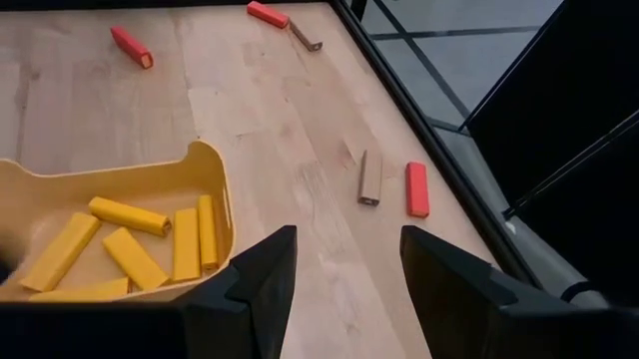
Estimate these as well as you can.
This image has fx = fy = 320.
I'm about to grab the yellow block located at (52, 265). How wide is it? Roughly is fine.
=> Best guess: 0.03 meters.
